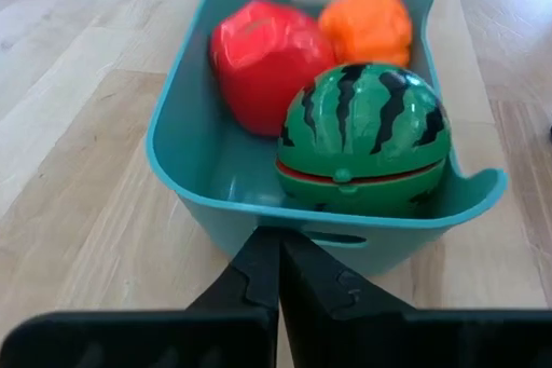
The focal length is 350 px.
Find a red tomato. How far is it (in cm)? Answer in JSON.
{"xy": [272, 51], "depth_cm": 14.6}
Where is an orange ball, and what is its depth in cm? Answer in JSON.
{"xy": [366, 25], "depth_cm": 16.1}
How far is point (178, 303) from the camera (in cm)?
14.0
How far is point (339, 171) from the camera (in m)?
0.115
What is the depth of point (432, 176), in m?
0.115
